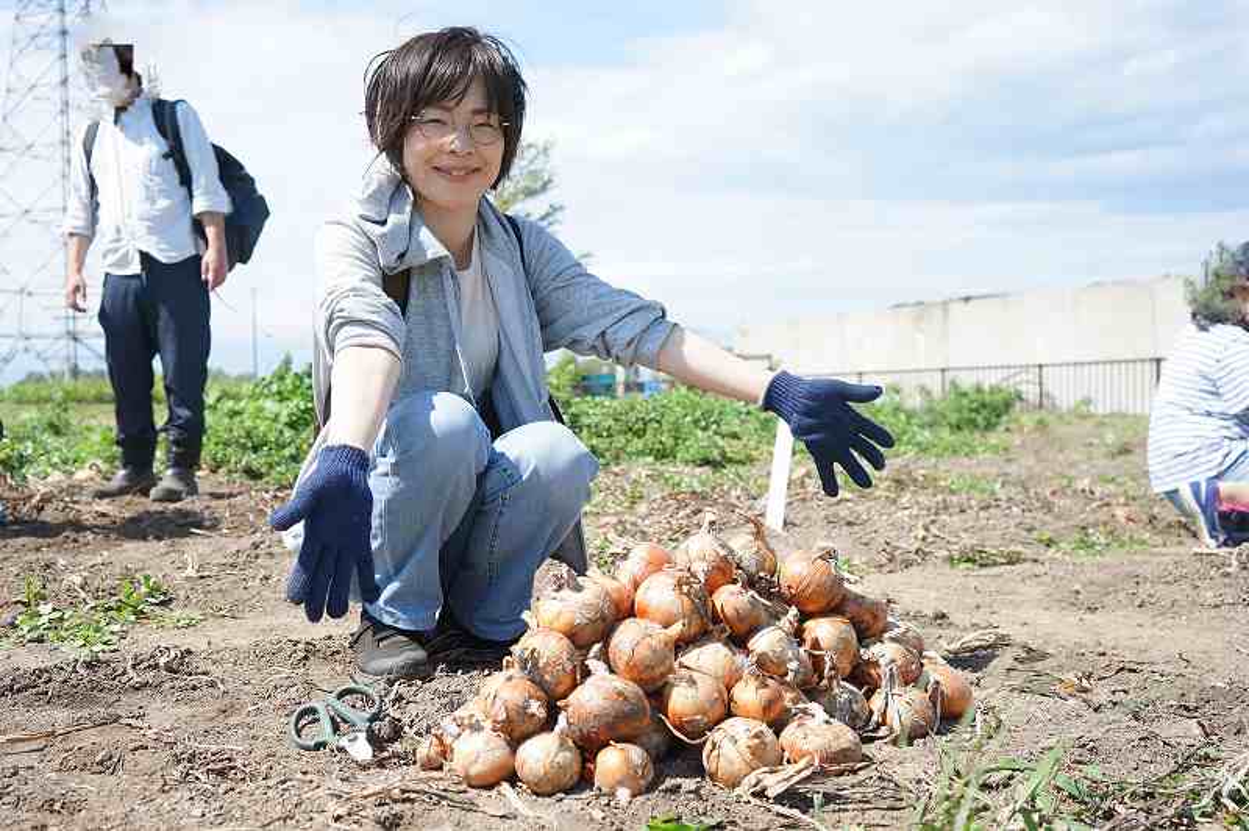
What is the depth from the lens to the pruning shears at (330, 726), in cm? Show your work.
Opposite edges: (290, 716), (382, 716)
Actual size across the line of sight ≈ 20.7 cm
Size in the image = 382 − 290 = 92 px
Focal length ≈ 1150 px
Depth = focal length × actual size ÷ size in the image = 1150 × 20.7 ÷ 92 = 258.8 cm
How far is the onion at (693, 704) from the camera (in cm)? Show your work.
Opposite edges: (690, 669), (690, 739)
Actual size across the line of sight ≈ 14.1 cm
Size in the image = 739 − 669 = 70 px
Depth = focal length × actual size ÷ size in the image = 1150 × 14.1 ÷ 70 = 231.6 cm
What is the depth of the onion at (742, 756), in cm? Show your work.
Opposite edges: (701, 752), (782, 752)
Actual size across the line of sight ≈ 15.5 cm
Size in the image = 782 − 701 = 81 px
Depth = focal length × actual size ÷ size in the image = 1150 × 15.5 ÷ 81 = 220.1 cm
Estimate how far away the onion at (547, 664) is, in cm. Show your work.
Opposite edges: (523, 635), (577, 685)
Actual size across the line of sight ≈ 15.0 cm
Size in the image = √((577 − 523)² + (685 − 635)²) = 74 px
Depth = focal length × actual size ÷ size in the image = 1150 × 15.0 ÷ 74 = 233.1 cm
